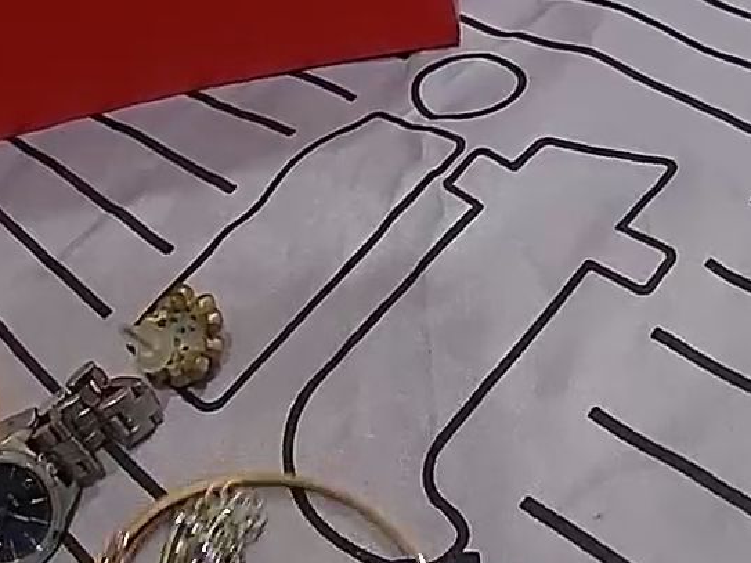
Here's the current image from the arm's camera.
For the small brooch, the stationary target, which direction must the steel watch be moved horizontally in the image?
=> right
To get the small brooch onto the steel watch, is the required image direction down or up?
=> down
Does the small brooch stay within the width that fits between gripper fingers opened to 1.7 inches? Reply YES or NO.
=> YES
